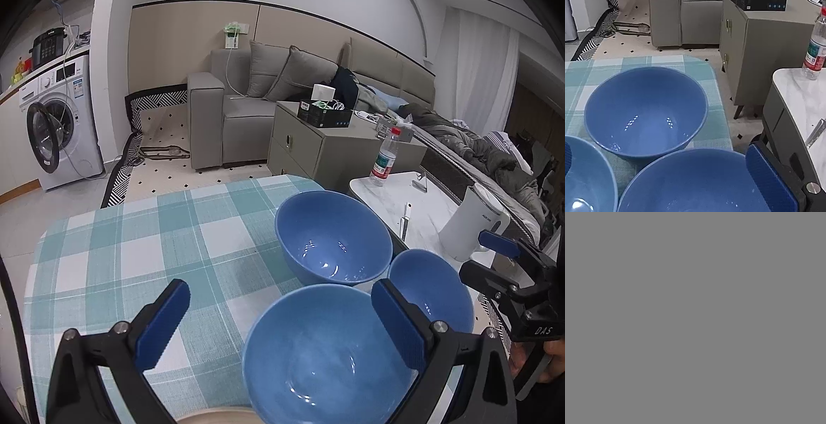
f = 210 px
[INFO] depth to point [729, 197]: 9.4 in.
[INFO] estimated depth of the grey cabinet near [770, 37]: 25.2 in.
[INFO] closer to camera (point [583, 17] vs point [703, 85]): Point [703, 85].
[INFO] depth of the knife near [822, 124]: 18.7 in.
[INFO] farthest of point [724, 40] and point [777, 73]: Point [724, 40].
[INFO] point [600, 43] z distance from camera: 55.9 in.
